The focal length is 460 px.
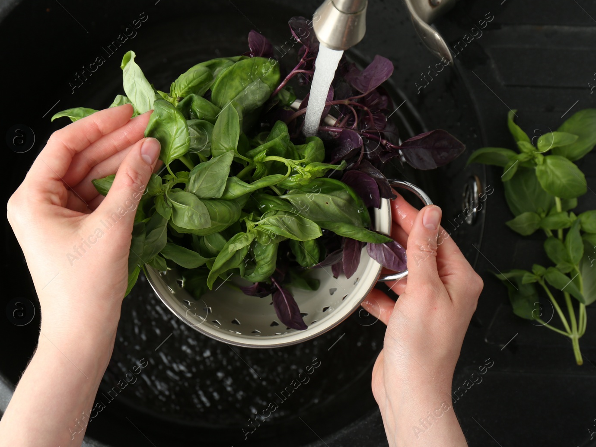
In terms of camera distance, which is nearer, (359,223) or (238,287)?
(359,223)

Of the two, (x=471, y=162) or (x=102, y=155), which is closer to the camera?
(x=102, y=155)

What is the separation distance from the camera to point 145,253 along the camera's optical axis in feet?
1.30

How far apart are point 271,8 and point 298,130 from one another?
313 millimetres

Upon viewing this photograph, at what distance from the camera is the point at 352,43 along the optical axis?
30 cm

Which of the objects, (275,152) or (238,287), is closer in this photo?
(275,152)

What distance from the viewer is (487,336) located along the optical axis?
65 centimetres

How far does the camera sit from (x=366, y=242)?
48cm

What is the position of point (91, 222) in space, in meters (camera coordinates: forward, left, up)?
(0.39, 0.18, 0.00)

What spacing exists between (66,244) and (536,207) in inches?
23.4

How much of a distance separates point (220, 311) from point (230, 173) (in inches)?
6.8

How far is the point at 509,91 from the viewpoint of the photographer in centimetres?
67

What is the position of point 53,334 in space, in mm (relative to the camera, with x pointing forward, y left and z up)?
(432, 236, -107)

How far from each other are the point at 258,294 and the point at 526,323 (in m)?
0.39

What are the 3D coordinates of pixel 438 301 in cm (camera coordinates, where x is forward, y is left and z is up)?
(48, -15, -8)

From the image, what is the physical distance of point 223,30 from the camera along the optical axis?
2.28 ft

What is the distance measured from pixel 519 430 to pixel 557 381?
88mm

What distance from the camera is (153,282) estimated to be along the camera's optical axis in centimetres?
46

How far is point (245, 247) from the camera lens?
42cm

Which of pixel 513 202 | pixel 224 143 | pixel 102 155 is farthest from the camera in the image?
pixel 513 202

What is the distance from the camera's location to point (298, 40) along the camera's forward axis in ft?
1.52

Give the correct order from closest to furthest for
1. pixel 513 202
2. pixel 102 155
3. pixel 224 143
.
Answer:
pixel 224 143 → pixel 102 155 → pixel 513 202

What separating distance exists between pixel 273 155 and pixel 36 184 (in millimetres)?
233
